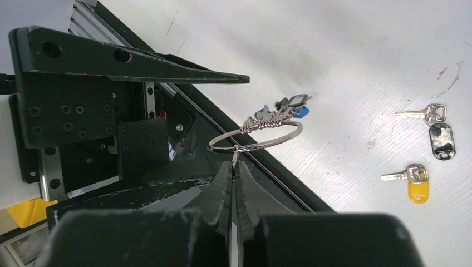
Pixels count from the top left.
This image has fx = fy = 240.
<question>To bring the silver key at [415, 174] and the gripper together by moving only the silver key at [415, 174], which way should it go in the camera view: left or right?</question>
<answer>left</answer>
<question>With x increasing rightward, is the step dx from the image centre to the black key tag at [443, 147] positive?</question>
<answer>yes</answer>
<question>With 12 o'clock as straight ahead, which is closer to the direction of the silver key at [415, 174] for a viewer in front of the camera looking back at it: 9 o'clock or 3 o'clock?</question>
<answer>9 o'clock</answer>
